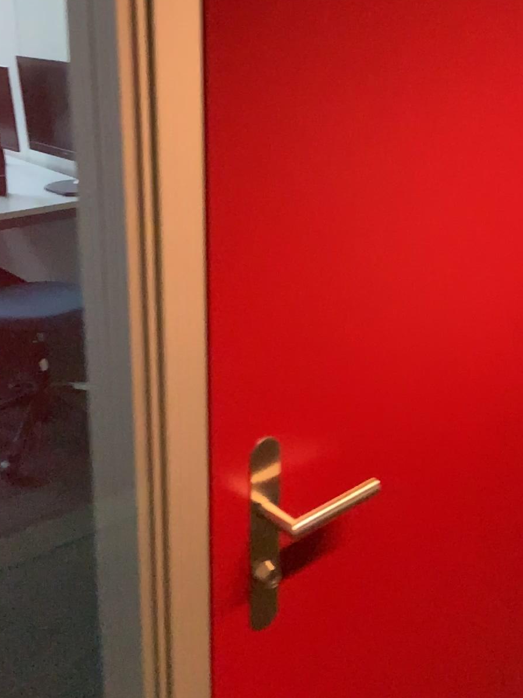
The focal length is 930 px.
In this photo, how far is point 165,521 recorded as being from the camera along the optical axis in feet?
3.09

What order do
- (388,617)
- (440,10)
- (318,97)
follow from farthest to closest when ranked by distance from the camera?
1. (388,617)
2. (440,10)
3. (318,97)

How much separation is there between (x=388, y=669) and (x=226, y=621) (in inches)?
13.5

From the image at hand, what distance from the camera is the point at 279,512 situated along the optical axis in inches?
40.6

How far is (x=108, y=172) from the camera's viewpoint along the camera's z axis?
31.1 inches

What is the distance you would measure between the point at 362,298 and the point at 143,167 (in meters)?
0.33

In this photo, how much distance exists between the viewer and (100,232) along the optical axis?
82 cm

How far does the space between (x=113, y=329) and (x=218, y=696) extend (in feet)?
1.54

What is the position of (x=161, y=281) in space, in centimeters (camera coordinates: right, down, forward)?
(-9, -6, 85)

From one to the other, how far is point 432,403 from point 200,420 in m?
0.37

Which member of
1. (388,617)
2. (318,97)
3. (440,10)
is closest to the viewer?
(318,97)

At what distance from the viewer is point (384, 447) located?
113cm

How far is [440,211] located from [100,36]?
0.48m

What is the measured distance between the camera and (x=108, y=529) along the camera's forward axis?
934 millimetres

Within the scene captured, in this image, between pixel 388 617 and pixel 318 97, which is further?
pixel 388 617

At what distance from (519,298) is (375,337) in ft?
0.93

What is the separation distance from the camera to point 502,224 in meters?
1.16

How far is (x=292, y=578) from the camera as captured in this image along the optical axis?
1091mm

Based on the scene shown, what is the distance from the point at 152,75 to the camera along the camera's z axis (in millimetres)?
772

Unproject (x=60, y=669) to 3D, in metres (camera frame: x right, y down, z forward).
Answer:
(-0.48, 0.77, 2.30)

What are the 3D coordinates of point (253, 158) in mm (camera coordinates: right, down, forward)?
(-8, -179, 862)
